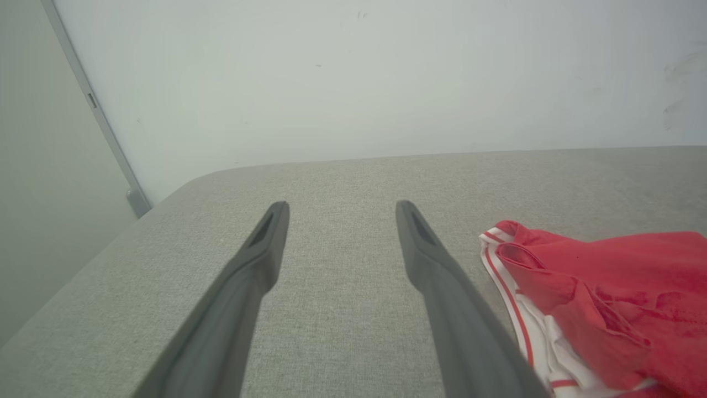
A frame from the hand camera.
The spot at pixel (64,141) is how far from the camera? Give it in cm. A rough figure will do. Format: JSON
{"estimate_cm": 61}
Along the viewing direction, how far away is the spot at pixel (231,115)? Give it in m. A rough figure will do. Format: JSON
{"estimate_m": 0.69}
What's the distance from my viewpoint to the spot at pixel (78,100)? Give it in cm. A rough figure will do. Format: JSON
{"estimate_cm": 64}
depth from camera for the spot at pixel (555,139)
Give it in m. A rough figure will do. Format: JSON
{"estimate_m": 0.67}
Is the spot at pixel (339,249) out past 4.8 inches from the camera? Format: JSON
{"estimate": true}
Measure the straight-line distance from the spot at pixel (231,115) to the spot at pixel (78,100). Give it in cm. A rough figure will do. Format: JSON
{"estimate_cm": 38}
